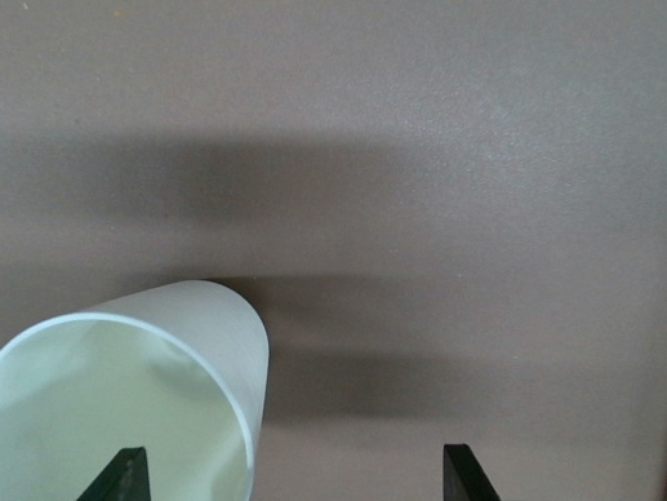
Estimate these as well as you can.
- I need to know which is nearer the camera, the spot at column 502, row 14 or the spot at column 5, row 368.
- The spot at column 5, row 368 is closest.
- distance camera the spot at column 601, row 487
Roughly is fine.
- That's 206 mm.
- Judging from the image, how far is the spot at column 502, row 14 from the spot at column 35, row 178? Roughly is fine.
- Close to 187 mm.
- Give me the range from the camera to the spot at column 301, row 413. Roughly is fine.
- It's about 207 mm away.
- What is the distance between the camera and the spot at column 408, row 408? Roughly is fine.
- About 205 mm from the camera.
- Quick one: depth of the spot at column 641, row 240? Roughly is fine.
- Somewhere near 189 mm.
